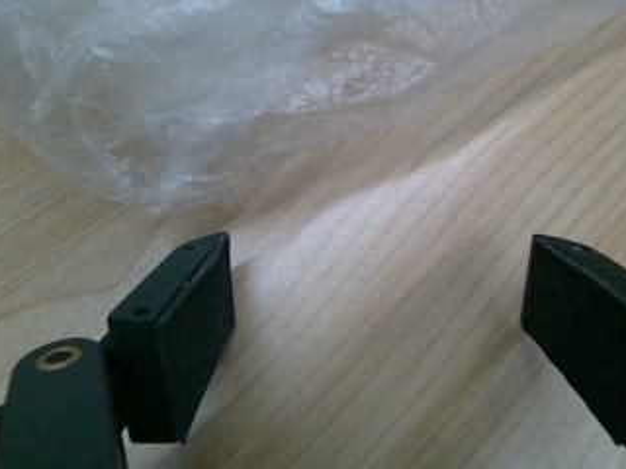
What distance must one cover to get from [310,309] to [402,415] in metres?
0.034

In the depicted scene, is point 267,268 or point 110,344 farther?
point 267,268

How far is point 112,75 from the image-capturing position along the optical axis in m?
0.085

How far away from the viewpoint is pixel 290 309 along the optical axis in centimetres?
10.9

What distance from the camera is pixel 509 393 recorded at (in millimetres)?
101

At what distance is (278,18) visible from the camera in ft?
0.296

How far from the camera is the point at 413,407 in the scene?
10.0 cm

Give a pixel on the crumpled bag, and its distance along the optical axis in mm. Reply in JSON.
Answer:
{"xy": [220, 88], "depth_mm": 92}

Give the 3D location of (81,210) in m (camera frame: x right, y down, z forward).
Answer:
(-0.063, -0.007, 0.119)

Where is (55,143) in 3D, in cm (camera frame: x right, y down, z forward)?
(-5.4, -1.9, 9.3)

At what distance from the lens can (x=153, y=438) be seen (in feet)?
0.227

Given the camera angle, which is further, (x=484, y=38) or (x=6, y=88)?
(x=484, y=38)

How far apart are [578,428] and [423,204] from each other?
6.7cm

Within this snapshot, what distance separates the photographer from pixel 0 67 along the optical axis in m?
0.087

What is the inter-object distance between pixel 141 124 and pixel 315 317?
60 mm

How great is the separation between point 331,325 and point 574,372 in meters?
0.054

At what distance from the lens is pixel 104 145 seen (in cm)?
9.2

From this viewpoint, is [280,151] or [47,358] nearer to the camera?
[47,358]
